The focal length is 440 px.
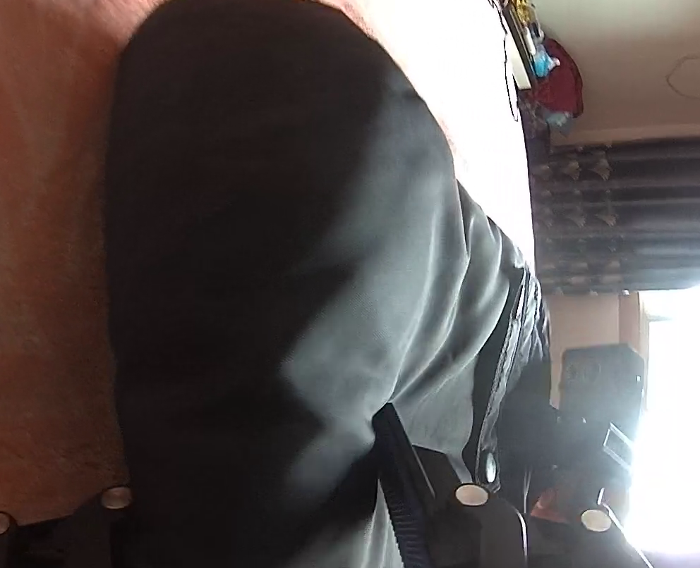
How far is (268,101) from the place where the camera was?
98mm

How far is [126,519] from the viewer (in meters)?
0.070

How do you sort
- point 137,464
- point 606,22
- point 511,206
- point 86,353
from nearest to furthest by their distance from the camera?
point 137,464, point 86,353, point 511,206, point 606,22

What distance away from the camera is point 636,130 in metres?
2.305

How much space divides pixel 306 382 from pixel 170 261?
4.0cm

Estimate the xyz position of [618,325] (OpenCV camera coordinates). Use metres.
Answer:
(1.576, 0.221, 2.166)

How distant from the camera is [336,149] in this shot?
9.7 cm

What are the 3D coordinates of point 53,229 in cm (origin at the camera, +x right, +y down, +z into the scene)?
(-7.8, -1.6, 9.5)

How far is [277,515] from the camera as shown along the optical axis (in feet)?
0.266

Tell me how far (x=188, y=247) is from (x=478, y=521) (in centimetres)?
8.1

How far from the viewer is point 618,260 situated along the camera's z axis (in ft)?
7.162

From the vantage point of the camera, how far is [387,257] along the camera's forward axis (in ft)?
0.346

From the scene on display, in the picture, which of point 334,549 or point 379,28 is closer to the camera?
point 334,549

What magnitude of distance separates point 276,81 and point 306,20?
26 mm

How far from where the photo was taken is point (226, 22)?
103 millimetres

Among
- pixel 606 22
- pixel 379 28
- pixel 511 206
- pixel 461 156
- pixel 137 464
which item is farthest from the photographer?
pixel 606 22

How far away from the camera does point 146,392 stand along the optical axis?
8.5 cm

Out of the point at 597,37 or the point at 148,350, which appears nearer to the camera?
the point at 148,350

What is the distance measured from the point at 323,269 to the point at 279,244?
0.036ft

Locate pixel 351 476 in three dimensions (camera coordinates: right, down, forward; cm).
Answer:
(0.1, 4.5, 9.5)

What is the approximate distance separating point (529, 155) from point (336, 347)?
2840mm

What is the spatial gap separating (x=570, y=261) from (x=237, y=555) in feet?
8.642

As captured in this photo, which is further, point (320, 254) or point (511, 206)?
point (511, 206)
